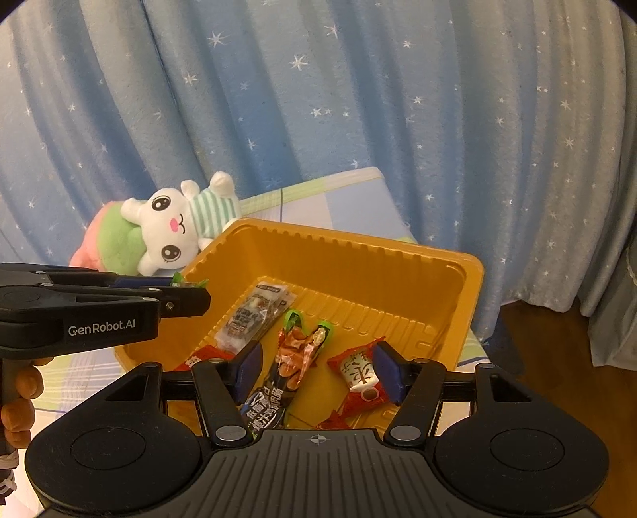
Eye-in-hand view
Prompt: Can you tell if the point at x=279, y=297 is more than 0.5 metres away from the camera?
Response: no

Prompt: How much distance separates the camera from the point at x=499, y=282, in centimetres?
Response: 74.2 centimetres

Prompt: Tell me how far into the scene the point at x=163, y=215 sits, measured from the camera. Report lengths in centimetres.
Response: 38.0 centimetres

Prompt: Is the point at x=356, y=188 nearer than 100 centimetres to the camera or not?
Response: yes

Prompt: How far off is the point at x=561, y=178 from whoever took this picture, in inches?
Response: 25.5 inches

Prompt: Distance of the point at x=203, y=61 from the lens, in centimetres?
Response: 42.6 centimetres

